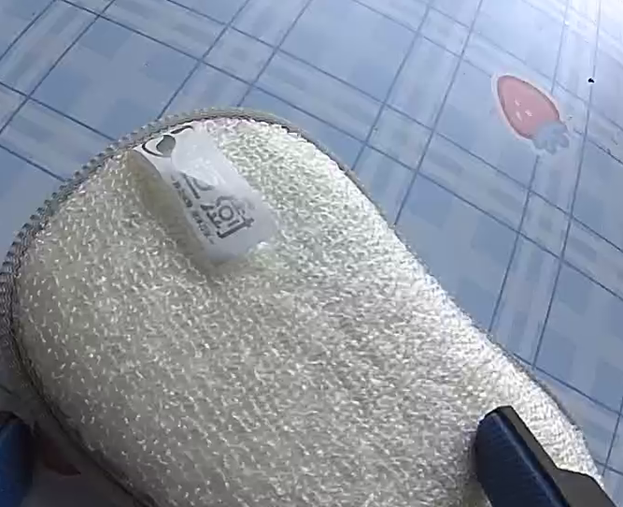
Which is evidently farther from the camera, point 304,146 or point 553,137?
point 553,137

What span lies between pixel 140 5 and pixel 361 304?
0.112 m

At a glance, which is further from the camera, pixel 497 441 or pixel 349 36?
pixel 349 36

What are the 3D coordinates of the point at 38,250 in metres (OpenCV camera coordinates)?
(-0.055, -0.001, 0.107)

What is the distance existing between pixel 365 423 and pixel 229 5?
0.418 feet

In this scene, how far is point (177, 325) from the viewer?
0.352 feet

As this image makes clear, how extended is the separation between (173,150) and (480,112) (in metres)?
0.101

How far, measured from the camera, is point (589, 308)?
0.519 ft

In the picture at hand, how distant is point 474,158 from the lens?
0.543 ft

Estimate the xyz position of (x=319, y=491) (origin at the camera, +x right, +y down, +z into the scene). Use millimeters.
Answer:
(2, 46, 105)

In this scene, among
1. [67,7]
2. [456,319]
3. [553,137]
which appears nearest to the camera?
[456,319]

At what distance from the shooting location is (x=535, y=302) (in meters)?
0.154

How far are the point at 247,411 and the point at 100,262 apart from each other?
41 mm

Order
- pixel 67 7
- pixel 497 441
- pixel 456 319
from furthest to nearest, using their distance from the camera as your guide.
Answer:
1. pixel 67 7
2. pixel 456 319
3. pixel 497 441

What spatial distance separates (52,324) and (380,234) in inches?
2.85

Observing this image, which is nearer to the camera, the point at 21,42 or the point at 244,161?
the point at 244,161

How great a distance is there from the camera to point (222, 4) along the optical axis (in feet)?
0.539

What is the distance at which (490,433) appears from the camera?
109mm

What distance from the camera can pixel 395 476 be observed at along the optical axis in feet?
0.358

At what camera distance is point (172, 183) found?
115 mm

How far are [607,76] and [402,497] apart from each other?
0.582ft

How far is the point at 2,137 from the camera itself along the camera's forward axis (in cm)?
13.4

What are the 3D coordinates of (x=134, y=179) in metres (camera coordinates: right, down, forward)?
(-0.037, -0.016, 0.116)
